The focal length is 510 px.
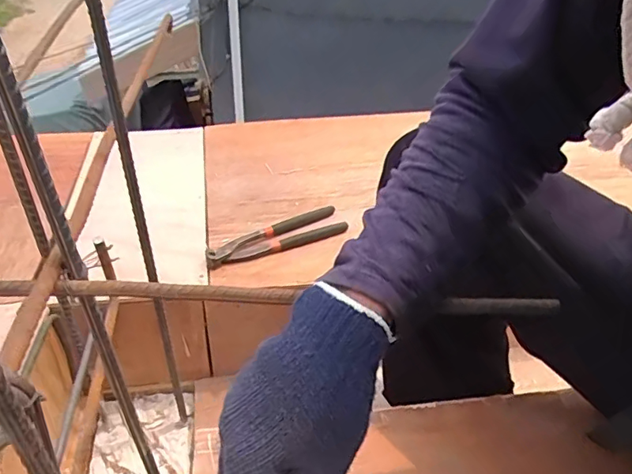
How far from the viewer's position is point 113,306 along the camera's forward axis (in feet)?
2.196

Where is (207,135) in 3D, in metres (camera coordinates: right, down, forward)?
(-0.227, -0.212, 1.048)

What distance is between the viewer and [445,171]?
0.346m

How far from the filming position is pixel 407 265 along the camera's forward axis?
31.7 cm

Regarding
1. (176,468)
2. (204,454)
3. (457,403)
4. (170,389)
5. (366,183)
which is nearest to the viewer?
(204,454)

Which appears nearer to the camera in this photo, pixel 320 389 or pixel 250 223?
pixel 320 389

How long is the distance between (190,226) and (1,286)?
0.495 metres

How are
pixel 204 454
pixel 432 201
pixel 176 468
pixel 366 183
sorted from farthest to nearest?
pixel 366 183, pixel 176 468, pixel 204 454, pixel 432 201

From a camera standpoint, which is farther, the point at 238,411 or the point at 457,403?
the point at 457,403

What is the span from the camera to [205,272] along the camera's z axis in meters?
0.716

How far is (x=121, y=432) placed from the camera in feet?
2.471

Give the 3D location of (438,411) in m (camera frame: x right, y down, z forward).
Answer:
(0.132, 0.188, 0.558)

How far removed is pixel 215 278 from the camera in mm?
708

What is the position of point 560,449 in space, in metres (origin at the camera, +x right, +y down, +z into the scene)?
(0.246, 0.215, 0.532)

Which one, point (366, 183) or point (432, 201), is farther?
point (366, 183)

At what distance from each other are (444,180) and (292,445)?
19.1 cm

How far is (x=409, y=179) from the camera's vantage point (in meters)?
0.352

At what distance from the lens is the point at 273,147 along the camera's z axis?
1061 millimetres

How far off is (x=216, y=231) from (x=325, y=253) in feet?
0.571

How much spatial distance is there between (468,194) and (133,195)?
0.326m

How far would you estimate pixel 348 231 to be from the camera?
809 millimetres

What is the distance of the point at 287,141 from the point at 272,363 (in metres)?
0.820

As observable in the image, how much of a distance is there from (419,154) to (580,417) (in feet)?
1.249
